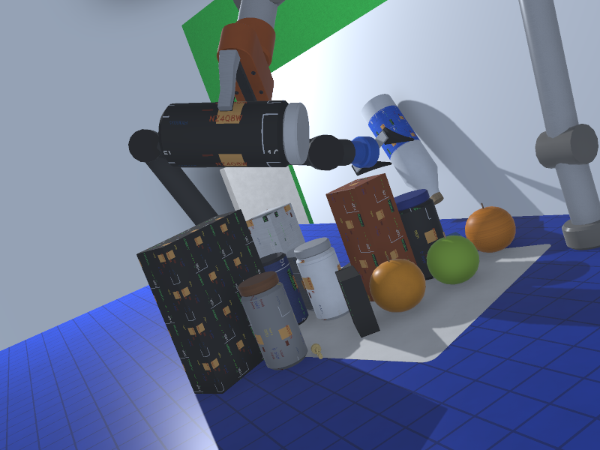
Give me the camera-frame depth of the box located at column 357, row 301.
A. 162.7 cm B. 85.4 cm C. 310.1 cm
B
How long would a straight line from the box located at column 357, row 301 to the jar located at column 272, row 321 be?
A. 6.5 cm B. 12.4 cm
B
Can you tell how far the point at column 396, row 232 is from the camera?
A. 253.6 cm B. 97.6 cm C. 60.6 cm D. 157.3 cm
B
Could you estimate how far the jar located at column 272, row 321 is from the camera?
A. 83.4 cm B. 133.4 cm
A
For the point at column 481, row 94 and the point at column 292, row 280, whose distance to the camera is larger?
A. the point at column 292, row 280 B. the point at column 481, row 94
B
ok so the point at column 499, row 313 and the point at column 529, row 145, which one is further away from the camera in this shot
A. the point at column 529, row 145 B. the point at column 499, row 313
A
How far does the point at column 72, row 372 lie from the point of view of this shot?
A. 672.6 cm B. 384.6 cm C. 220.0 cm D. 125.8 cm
D
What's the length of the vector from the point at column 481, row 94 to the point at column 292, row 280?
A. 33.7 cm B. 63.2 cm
B
